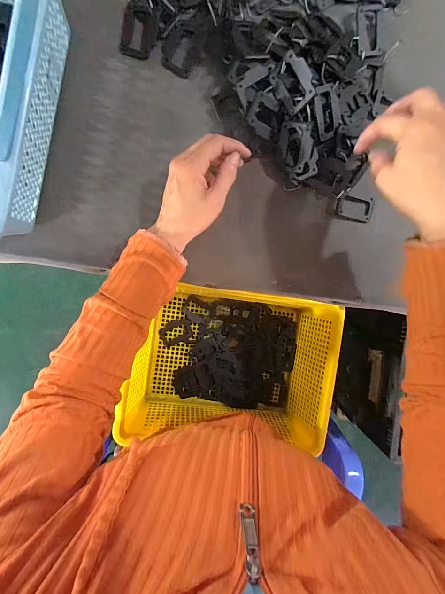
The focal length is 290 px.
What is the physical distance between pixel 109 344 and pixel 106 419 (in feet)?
0.262

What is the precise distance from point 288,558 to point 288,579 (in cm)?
1.7

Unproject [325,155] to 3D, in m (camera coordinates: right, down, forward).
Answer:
(0.122, -0.168, 0.340)

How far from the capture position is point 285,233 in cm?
36.7

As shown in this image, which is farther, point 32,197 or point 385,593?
point 32,197

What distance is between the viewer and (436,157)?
0.230 m

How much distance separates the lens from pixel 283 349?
0.518 m

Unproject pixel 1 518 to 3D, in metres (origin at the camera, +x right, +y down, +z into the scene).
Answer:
(-0.143, 0.143, 0.185)

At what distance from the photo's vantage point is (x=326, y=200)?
36.0 centimetres

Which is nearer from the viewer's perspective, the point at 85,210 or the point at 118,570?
the point at 118,570

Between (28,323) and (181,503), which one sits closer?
(181,503)

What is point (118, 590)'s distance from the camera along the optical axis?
6.09 inches

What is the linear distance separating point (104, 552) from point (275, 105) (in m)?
0.414

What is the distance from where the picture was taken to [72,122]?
325 millimetres

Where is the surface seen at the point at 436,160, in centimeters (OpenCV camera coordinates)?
(17.2, -10.9, 23.0)

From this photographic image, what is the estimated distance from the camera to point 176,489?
0.699 ft

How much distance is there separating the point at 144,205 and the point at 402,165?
0.269 m

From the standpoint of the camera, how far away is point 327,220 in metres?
0.367

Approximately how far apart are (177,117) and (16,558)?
0.408 m

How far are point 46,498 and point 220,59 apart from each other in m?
0.456

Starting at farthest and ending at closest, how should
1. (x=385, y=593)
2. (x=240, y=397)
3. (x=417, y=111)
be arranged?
1. (x=240, y=397)
2. (x=417, y=111)
3. (x=385, y=593)

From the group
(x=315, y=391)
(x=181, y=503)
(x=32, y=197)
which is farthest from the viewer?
(x=315, y=391)

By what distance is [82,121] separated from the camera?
0.327 metres
